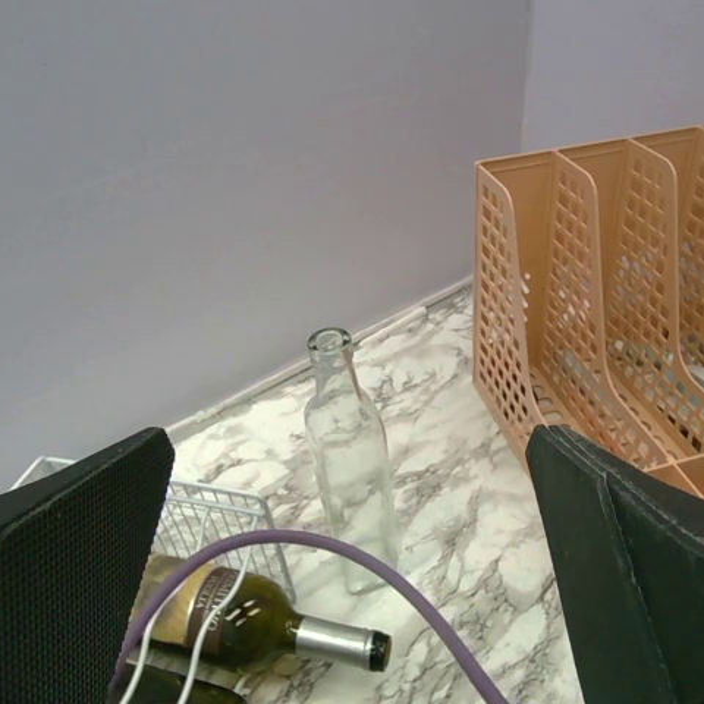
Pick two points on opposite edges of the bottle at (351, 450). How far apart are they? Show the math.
True size ~ 5.5 cm
Edge pixels: (314, 458), (386, 443)
Size in the image = sqrt((386 - 314)**2 + (458 - 443)**2) = 74 px
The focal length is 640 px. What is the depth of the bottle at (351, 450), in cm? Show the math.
Distance = focal length * true size / size in the image = 640 * 5.5 / 74 = 47.6 cm
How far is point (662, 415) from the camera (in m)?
0.681
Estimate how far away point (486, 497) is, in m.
0.636
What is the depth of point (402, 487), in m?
0.654
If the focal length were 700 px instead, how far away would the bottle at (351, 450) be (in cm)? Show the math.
Distance = focal length * true size / size in the image = 700 * 5.5 / 74 = 52.0 cm
